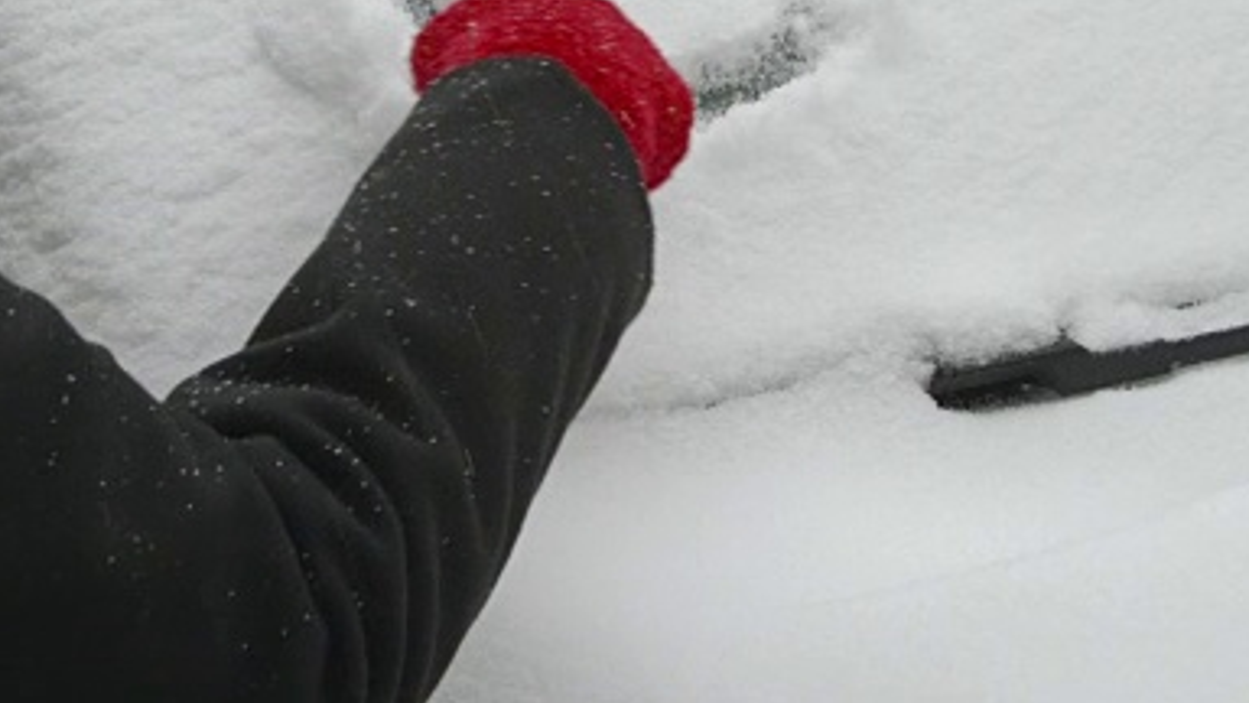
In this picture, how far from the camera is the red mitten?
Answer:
Depth: 104.8 centimetres.
